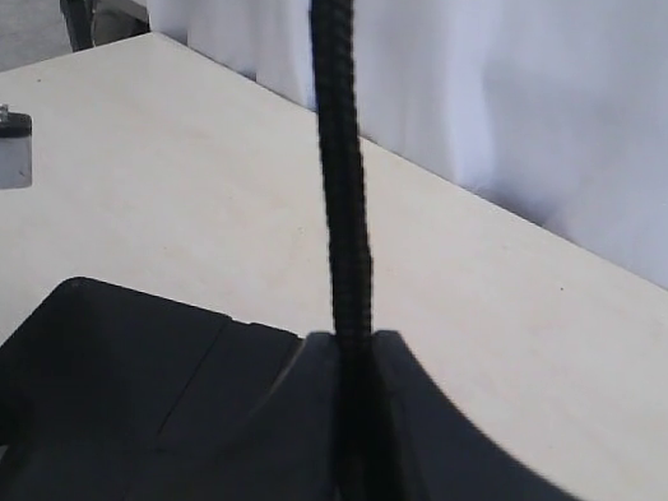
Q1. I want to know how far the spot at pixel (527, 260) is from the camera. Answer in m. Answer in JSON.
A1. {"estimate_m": 0.50}

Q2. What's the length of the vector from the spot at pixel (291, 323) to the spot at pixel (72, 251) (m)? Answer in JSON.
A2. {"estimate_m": 0.18}

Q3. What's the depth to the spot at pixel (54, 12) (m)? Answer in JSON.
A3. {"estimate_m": 2.96}

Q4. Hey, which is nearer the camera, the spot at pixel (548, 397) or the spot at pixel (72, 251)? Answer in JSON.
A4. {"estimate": "spot at pixel (548, 397)"}

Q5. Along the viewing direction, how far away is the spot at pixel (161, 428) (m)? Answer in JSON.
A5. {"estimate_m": 0.29}

